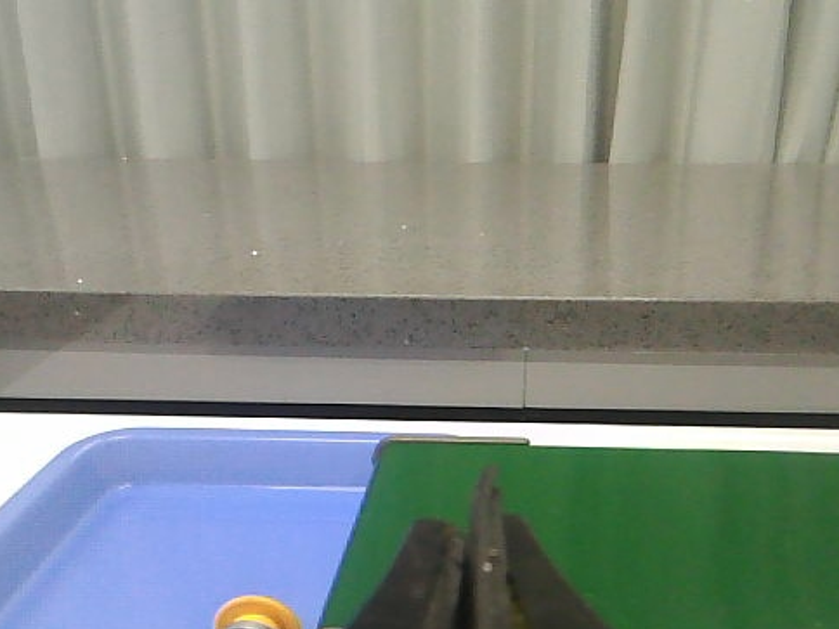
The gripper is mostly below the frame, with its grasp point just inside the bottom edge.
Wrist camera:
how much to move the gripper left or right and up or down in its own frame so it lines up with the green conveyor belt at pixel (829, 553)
right: 14.8 centimeters, then down: 11.2 centimeters
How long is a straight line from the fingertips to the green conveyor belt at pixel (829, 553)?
~27.1 centimeters
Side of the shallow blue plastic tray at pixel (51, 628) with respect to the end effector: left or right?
left
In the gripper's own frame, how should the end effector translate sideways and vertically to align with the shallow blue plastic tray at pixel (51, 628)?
left: 19.0 centimeters, then down: 17.7 centimeters
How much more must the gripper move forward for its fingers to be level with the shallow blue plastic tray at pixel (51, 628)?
~24.2 centimeters
